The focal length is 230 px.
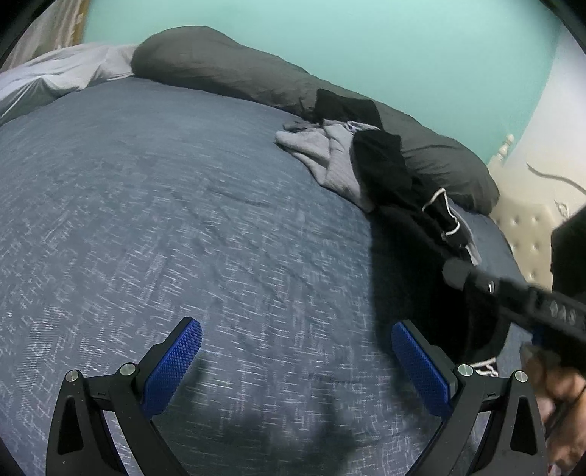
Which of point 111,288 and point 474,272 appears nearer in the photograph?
point 474,272

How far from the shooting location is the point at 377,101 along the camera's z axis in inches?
36.96

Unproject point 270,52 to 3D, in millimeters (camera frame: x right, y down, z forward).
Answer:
(-107, -857, 817)

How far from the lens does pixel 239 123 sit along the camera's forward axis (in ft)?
1.711

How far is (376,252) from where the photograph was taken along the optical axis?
340mm

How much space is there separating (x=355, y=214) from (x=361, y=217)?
0.49 inches

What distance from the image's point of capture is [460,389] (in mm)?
52

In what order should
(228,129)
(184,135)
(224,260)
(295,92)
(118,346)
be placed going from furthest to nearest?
(295,92), (228,129), (184,135), (224,260), (118,346)

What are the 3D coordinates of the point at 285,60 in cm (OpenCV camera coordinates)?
(-3.5, -74.3, 76.7)

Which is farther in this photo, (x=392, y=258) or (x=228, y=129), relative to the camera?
(x=228, y=129)

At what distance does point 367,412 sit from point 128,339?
21.4 centimetres

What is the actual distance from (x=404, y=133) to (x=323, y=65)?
0.490 meters

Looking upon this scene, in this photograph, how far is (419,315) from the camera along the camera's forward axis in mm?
272

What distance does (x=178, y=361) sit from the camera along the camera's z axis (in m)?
0.081

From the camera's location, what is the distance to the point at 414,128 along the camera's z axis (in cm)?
83.5

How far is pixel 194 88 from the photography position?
63.9 centimetres

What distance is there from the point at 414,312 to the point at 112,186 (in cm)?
42.7
